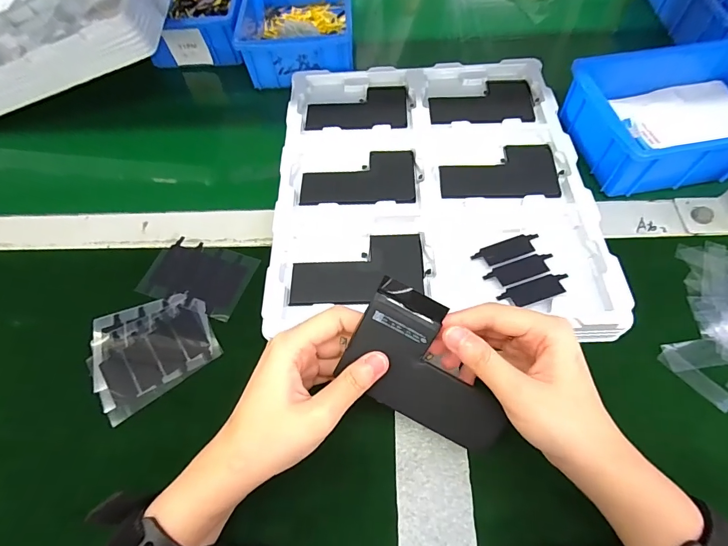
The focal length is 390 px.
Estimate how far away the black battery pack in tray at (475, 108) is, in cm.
41.2
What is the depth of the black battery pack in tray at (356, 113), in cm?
42.1
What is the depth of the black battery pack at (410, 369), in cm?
23.8
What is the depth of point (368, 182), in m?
0.368
